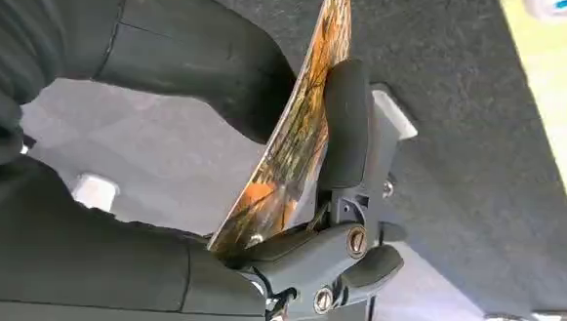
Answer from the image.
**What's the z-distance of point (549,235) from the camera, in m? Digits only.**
2.019

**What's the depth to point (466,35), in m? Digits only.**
1.107

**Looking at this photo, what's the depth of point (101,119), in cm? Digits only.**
204.1

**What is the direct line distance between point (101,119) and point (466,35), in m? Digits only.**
1.648

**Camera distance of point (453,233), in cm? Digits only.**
225.8

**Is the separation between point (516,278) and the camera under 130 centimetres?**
No

